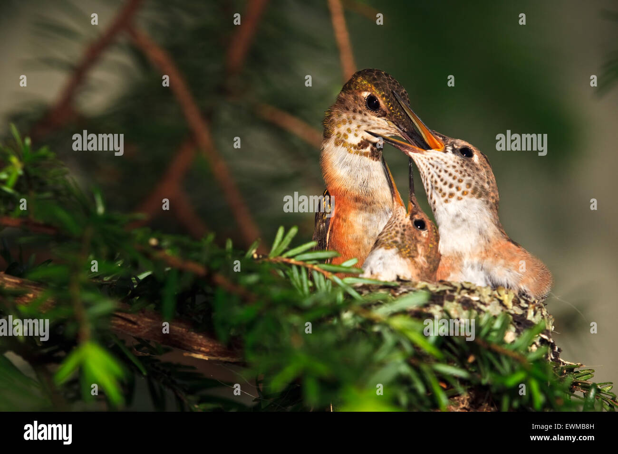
camera-to-hummingbird nest at (x=479, y=306) distance: 158 mm
